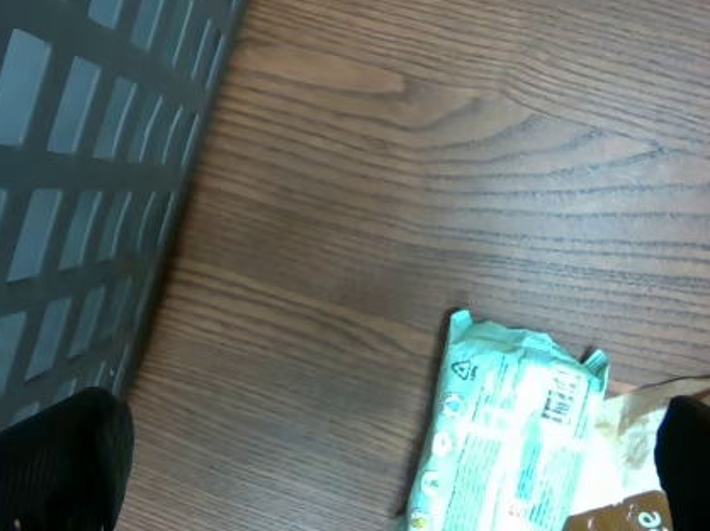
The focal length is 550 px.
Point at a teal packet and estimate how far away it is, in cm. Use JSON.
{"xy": [517, 392], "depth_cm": 25.7}
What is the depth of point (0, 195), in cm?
14.8
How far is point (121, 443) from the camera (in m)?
0.099
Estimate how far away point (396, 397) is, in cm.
28.5
